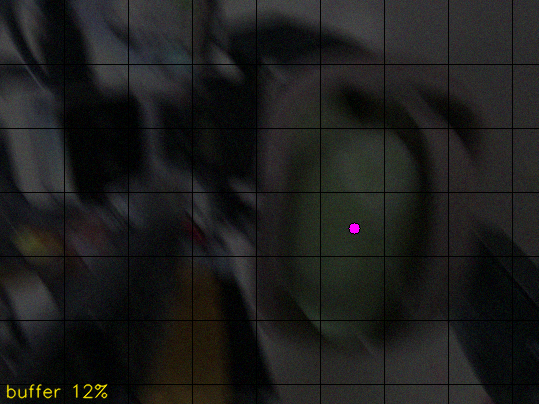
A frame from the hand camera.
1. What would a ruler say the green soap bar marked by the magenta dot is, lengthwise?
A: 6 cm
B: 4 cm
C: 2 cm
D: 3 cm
B
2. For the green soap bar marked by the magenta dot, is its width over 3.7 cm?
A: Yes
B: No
B
